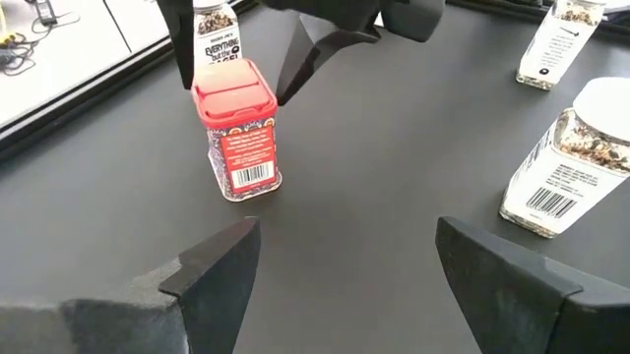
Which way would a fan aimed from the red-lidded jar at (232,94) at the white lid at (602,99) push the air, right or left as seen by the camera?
Right.
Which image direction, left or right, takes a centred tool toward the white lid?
Right.
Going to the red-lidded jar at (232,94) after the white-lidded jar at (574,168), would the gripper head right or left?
Left.
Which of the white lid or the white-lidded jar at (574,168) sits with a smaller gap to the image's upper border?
The white lid.
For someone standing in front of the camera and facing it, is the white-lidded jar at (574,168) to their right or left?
Left.
